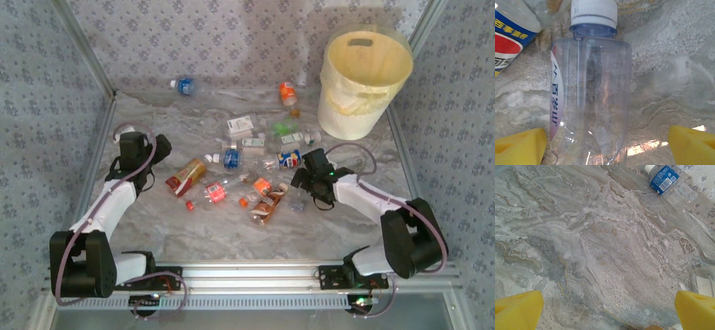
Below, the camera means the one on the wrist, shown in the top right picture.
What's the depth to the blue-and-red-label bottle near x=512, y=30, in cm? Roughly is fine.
9

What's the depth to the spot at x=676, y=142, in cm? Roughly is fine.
8

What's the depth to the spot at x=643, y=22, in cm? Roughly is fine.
11

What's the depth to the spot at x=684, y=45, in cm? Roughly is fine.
11

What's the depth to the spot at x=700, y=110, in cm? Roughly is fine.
11

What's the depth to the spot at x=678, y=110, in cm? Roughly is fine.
11

